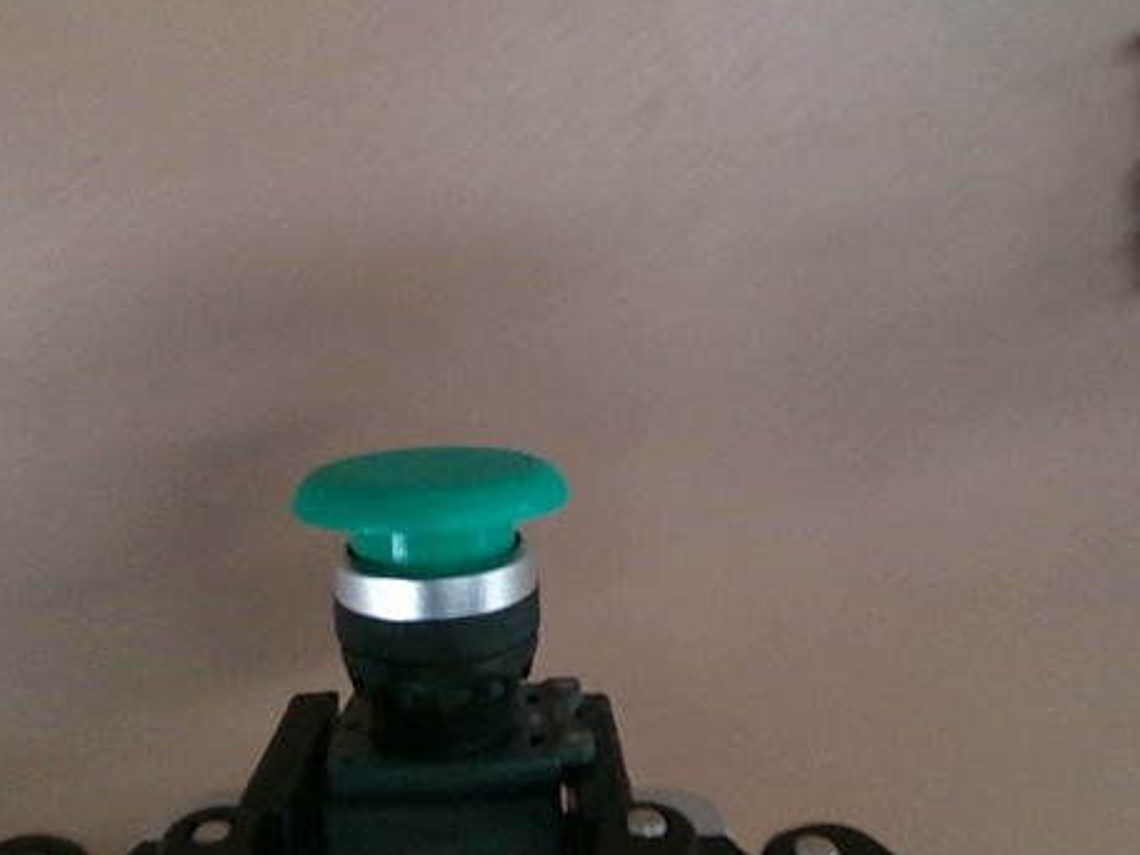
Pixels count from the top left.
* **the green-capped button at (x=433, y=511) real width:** 3.4 cm
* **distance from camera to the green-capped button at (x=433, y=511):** 12.5 cm
